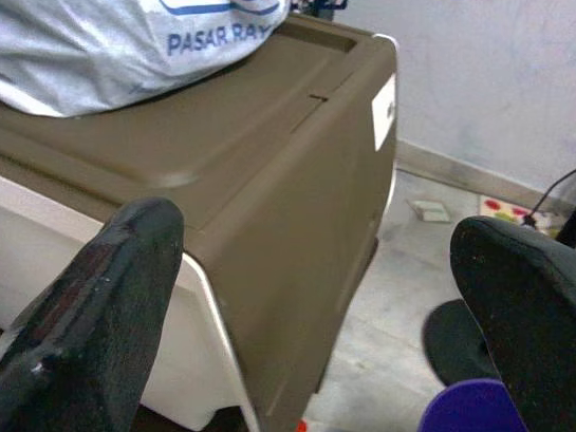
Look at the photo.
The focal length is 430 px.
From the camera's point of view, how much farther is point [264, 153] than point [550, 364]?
That's about 19.2 centimetres.
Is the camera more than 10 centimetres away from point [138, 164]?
Yes.
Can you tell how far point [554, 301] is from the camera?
Around 6.7 centimetres.
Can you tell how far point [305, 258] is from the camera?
Approximately 29.3 centimetres.
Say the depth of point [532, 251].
Its depth is about 7.6 centimetres.
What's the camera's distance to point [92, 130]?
Looks like 27.4 centimetres.
